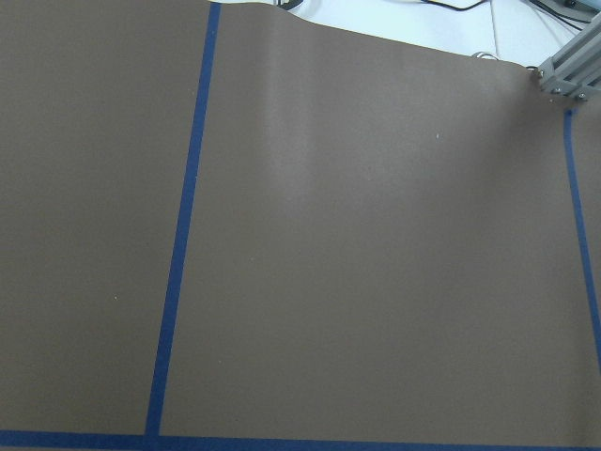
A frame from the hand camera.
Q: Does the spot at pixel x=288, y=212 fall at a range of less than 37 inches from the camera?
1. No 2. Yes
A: 2
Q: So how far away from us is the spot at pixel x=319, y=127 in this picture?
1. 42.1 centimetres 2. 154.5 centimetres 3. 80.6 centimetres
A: 1
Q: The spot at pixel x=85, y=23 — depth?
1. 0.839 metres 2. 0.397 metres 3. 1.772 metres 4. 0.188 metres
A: 2
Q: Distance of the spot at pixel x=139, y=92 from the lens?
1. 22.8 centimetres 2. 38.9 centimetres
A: 2
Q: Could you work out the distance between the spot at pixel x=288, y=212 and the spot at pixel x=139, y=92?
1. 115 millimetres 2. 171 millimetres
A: 2
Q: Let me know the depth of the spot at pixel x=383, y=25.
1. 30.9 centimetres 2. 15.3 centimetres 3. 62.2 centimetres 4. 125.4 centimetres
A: 3
